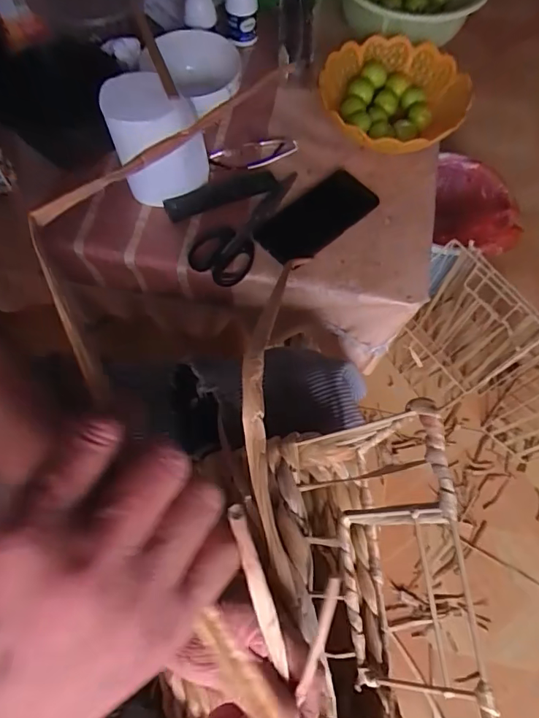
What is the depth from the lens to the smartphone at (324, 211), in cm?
59.7
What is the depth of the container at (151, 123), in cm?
55.3
